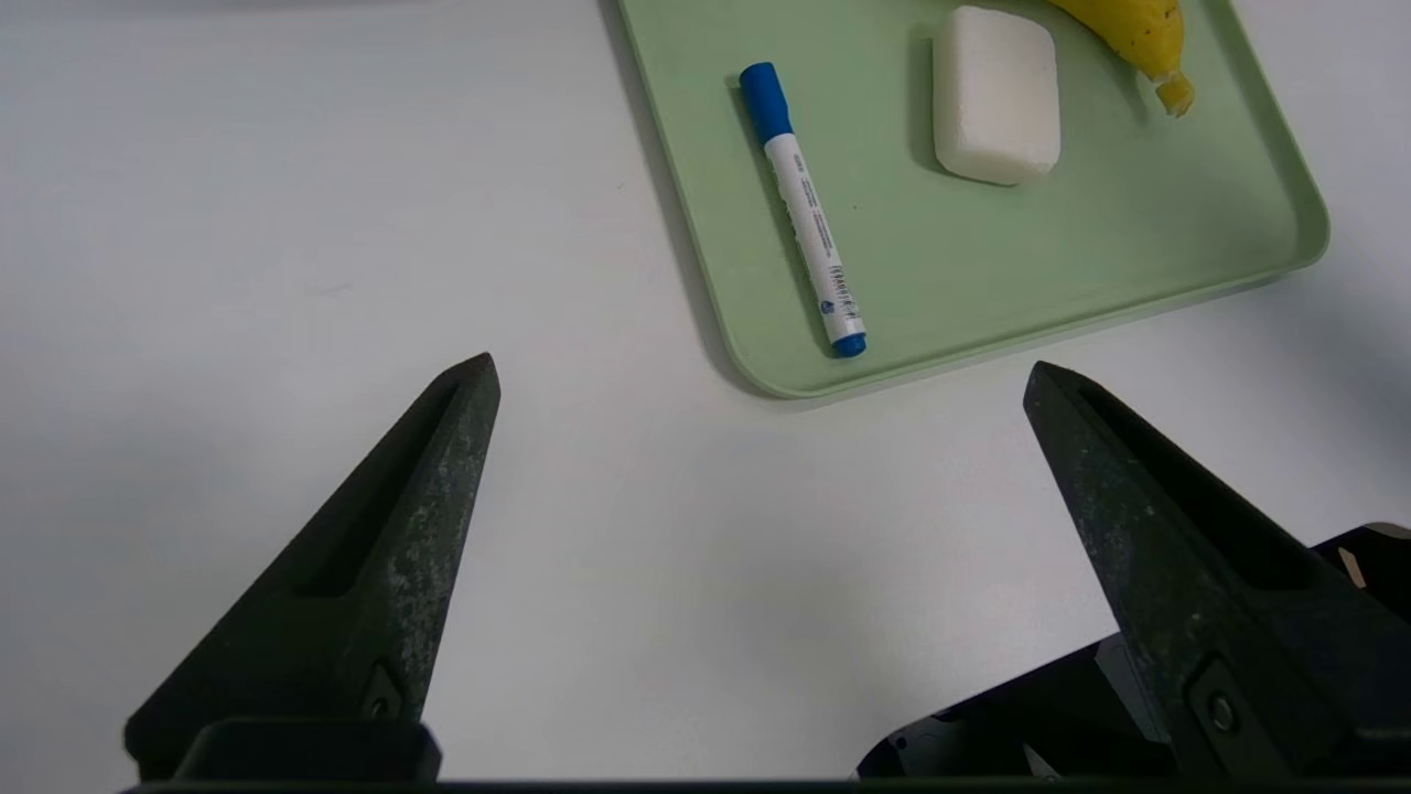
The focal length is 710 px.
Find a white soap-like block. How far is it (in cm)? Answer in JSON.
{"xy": [992, 56], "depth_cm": 35.3}
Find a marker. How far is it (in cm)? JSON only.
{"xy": [762, 89], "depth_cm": 33.1}
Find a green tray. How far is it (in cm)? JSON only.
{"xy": [1173, 213], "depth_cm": 39.5}
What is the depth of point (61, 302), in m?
0.258
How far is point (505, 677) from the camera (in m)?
0.264
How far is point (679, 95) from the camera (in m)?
0.337
